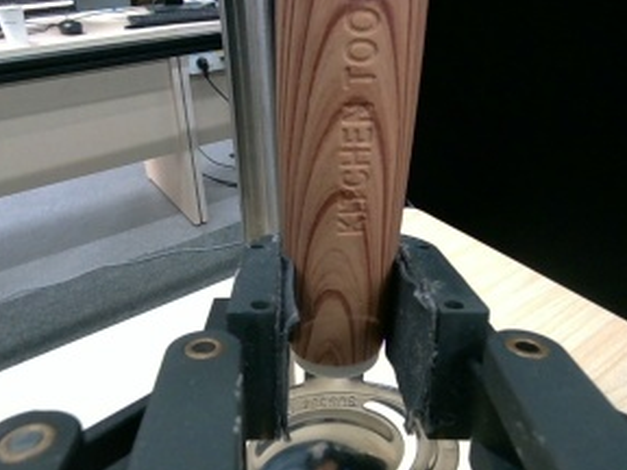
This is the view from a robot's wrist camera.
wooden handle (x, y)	(349, 164)
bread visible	No.
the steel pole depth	0.16 m.
